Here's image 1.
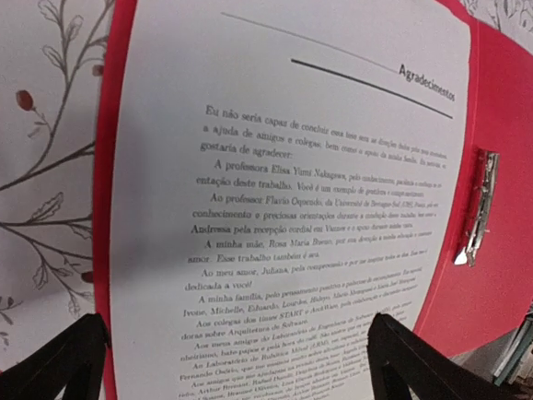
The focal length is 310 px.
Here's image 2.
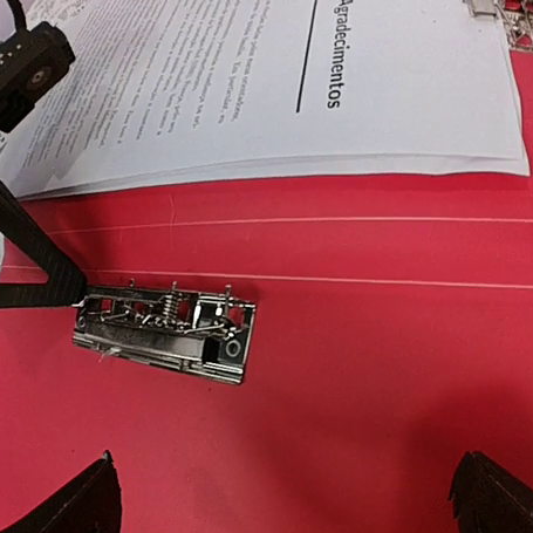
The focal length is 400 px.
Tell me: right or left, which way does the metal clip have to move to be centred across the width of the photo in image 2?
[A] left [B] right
B

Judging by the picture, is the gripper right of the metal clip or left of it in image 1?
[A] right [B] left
B

